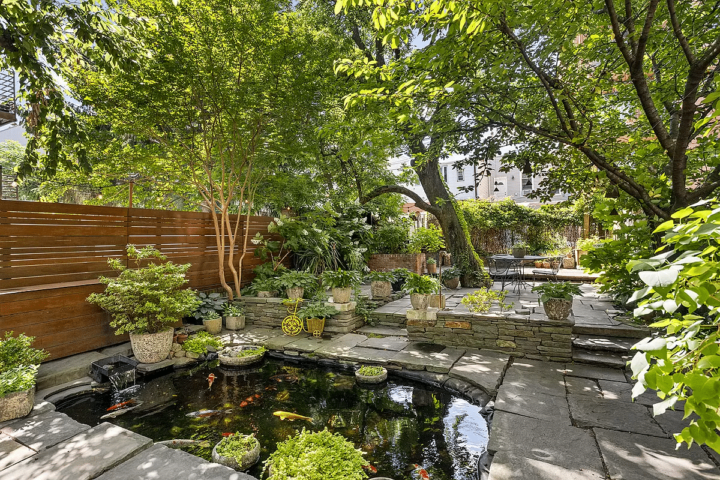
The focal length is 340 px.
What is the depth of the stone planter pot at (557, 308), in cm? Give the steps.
Opposite edges: (542, 304), (572, 304)
True size ≈ 35.9 cm
Size in the image = 572 - 542 = 30 px
Depth = focal length · true size / size in the image = 340 · 35.9 / 30 = 406.9 cm
